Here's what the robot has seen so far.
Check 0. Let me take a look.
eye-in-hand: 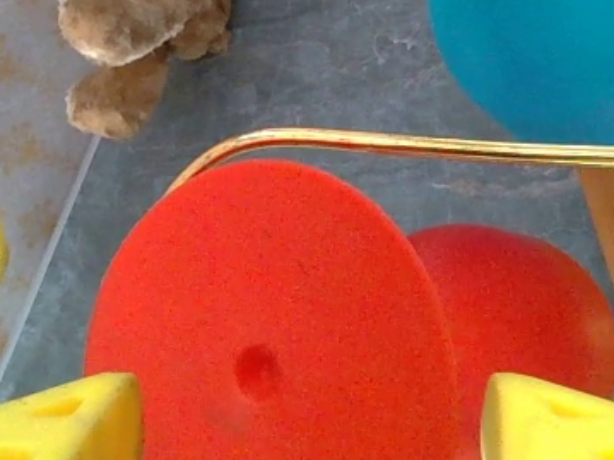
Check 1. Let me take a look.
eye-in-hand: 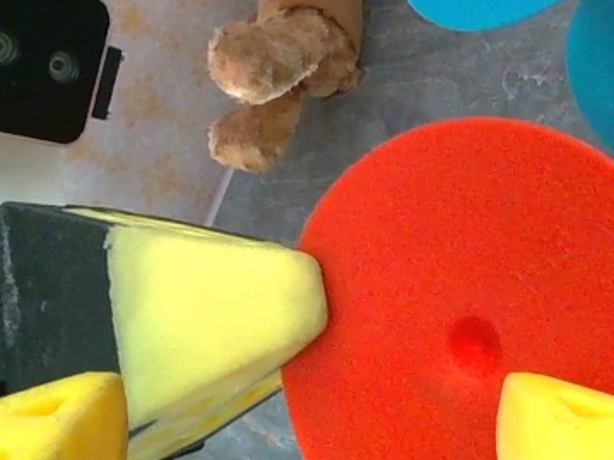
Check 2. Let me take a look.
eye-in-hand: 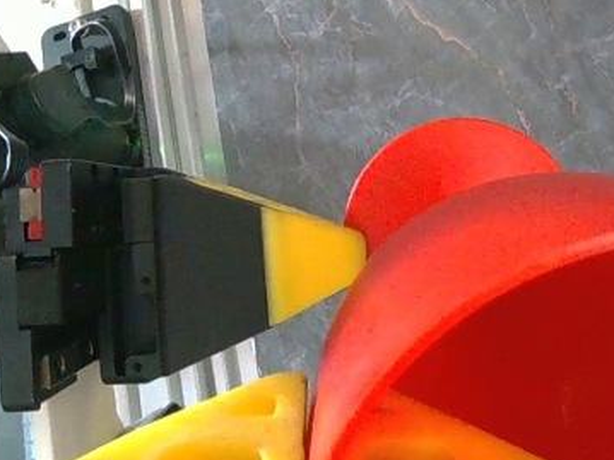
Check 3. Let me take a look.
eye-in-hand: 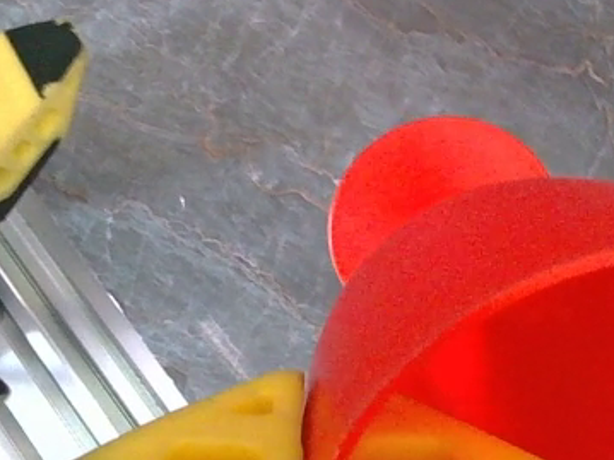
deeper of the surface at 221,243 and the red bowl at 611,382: The surface at 221,243.
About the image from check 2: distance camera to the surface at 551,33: 35.8 centimetres.
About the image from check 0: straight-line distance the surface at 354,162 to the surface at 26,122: 37.6 centimetres.
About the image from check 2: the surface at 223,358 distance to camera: 40.9 centimetres.
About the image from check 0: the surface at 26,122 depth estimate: 68.6 centimetres.
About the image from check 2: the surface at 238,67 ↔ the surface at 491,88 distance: 15.7 centimetres.
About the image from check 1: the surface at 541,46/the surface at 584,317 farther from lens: The surface at 541,46.
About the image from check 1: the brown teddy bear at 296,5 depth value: 56.6 centimetres.
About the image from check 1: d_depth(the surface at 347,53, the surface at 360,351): 47.9 centimetres.
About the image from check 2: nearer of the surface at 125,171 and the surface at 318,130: The surface at 125,171.
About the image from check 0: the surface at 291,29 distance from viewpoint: 56.6 centimetres.
